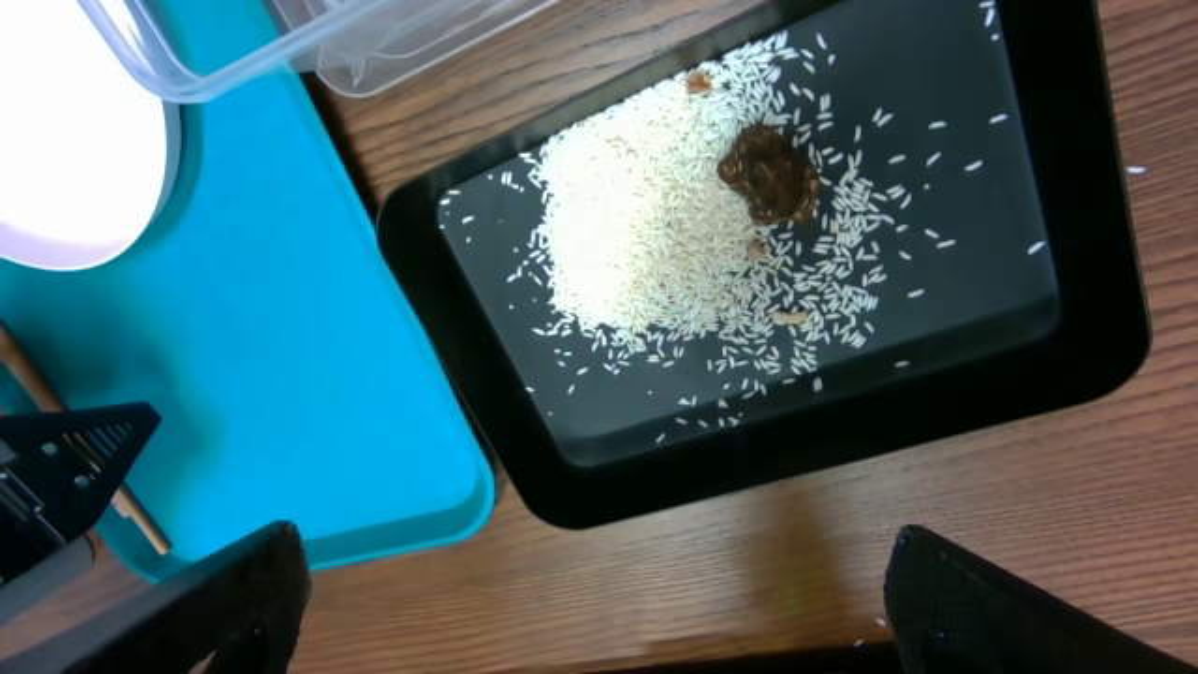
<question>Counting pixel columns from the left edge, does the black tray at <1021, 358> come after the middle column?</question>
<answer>yes</answer>
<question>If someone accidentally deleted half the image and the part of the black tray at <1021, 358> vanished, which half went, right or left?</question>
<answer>right</answer>
